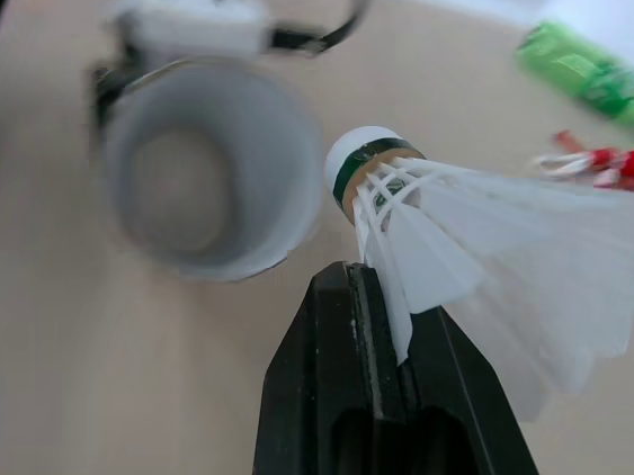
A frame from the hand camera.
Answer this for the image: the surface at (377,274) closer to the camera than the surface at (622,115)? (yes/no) Yes.
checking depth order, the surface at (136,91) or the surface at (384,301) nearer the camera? The surface at (384,301).
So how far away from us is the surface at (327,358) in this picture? 6.1 cm.
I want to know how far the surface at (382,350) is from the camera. 6.3 cm.
